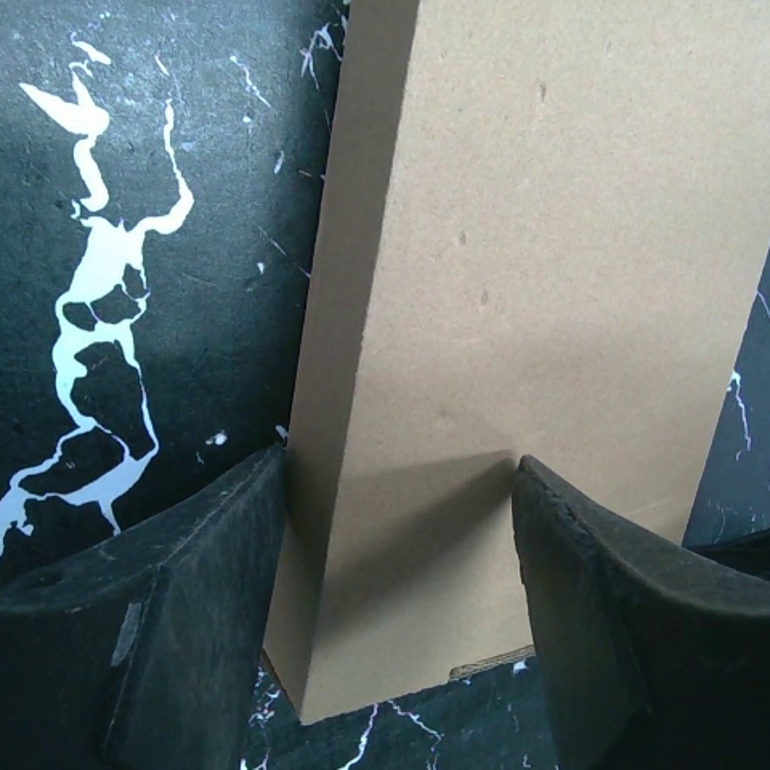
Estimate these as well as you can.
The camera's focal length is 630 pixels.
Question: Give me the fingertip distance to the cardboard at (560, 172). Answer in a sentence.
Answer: Right now, the cardboard is 7.5 centimeters from the gripper tips.

